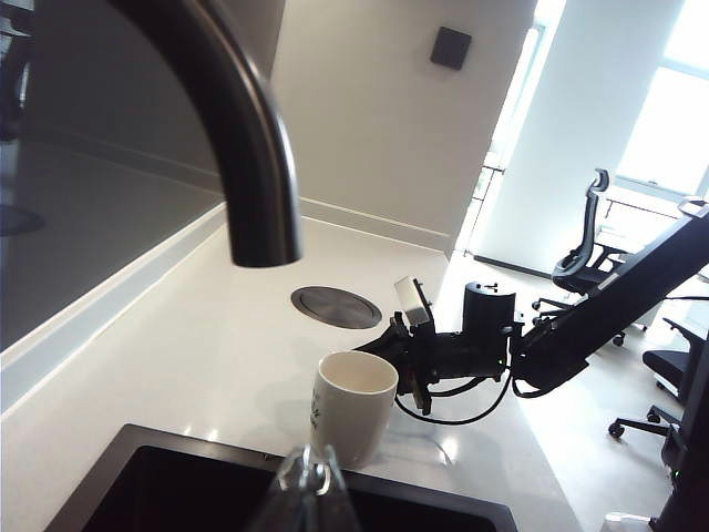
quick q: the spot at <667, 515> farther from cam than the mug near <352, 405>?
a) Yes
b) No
a
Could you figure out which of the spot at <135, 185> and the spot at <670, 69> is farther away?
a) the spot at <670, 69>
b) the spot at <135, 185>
a
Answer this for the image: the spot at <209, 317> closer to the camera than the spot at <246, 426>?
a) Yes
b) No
b
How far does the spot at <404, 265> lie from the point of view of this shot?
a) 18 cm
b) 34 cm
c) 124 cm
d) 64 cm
c
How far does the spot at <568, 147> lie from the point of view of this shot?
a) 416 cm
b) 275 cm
a
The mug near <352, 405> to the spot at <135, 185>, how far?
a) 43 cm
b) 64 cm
a
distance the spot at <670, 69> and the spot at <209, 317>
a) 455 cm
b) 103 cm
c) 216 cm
a
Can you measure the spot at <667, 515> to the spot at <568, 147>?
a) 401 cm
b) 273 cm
a
